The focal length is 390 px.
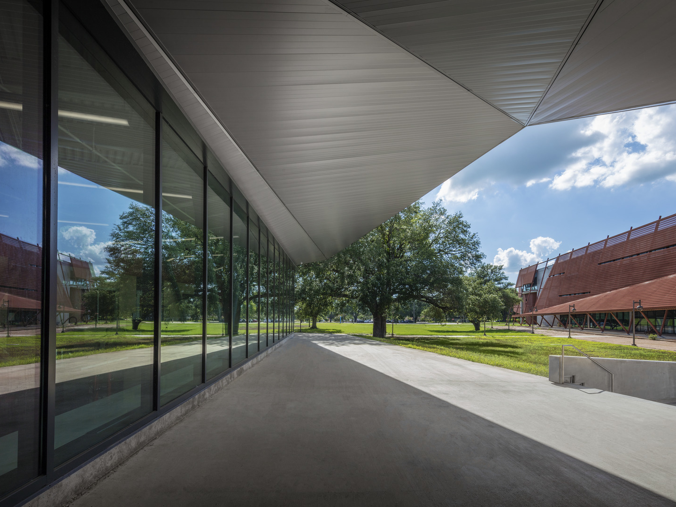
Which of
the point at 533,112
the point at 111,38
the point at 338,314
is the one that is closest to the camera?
the point at 111,38

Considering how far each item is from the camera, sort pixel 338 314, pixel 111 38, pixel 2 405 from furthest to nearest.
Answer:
1. pixel 338 314
2. pixel 111 38
3. pixel 2 405

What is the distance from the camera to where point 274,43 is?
4.09 metres

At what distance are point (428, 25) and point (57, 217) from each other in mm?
3865

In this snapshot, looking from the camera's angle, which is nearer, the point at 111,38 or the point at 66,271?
the point at 66,271

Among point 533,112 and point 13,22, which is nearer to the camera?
point 13,22

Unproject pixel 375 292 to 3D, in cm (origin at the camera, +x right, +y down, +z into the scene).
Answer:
(250, 257, 2574)

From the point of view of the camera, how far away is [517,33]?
167 inches

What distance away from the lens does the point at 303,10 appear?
3.60 m

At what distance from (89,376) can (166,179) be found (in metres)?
2.89

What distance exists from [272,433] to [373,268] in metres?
20.9

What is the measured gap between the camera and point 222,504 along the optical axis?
3.20m

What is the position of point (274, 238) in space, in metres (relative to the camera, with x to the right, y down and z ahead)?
(-2.66, -0.62, 16.73)

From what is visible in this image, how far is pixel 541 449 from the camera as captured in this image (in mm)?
4406

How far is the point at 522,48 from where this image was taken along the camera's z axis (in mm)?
4546

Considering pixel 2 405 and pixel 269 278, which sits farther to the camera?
pixel 269 278

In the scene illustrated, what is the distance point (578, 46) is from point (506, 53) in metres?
0.84

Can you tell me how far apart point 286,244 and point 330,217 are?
22.3ft

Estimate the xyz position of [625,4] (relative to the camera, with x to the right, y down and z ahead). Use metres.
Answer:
(2.85, -2.47, 3.78)

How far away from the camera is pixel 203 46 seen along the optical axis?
4.02 m

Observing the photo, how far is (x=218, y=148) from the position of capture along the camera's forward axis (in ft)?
23.3

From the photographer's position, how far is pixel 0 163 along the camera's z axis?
2.65 meters

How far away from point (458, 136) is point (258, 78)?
359 centimetres
